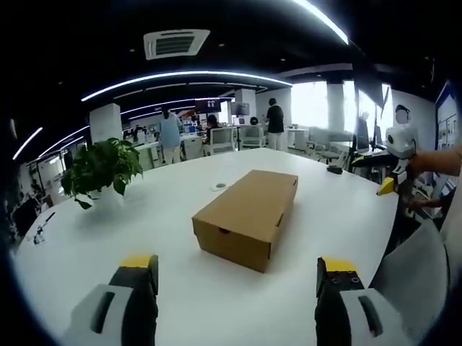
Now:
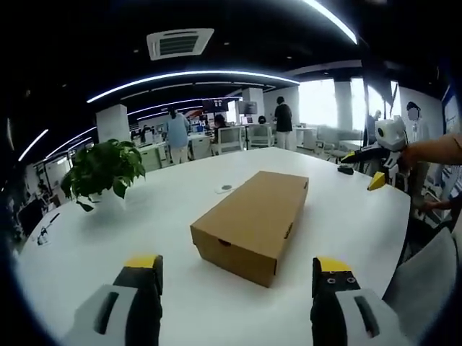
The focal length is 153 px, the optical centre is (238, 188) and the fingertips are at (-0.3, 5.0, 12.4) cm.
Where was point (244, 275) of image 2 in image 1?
[240, 262]
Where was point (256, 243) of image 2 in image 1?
[252, 229]
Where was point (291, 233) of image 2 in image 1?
[282, 223]
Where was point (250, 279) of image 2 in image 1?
[246, 265]
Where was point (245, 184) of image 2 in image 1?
[238, 182]
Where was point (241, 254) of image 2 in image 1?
[238, 240]
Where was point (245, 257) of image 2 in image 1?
[241, 245]
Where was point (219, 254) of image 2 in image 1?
[217, 243]
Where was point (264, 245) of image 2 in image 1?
[259, 230]
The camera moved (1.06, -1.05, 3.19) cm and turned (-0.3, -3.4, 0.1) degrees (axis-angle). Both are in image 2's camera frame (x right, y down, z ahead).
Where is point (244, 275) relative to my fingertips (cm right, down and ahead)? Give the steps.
Match in image 1: (240, 262)
Lens distortion: too large to triangulate
Depth ≈ 23.3 cm
Right of the camera ≈ 1.1 cm
Down from the camera ≈ 15.2 cm
Offset = (right, down, depth) − fingertips = (1.1, 15.2, 23.3) − (-0.3, 5.0, 12.4) = (1.4, 10.2, 10.9) cm
Between the fingers? no
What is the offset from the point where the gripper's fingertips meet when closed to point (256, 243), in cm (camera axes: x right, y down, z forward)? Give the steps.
Match in image 1: (252, 229)
Lens distortion: small
Without the rotation = (252, 229) rotated by (0.3, 3.4, -0.1) degrees = (261, 228)
Disparity in y = 228 − 243 = -15 px
Pixels from centre = 228 − 188 = 40 px
Depth = (focal length × move down − pixels from centre × move ahead) ÷ disparity = (153 × (-1.05) − 40 × 3.19) ÷ (-15) = (-160.65 − 127.6) ÷ (-15) = -288.25 ÷ (-15) = 19.2 cm
Right of the camera ≈ 2.5 cm
Down from the camera ≈ 7.3 cm
Offset = (right, down, depth) − fingertips = (2.5, 7.3, 19.2) − (-0.3, 5.0, 12.4) = (2.8, 2.3, 6.8) cm
Between the fingers? no
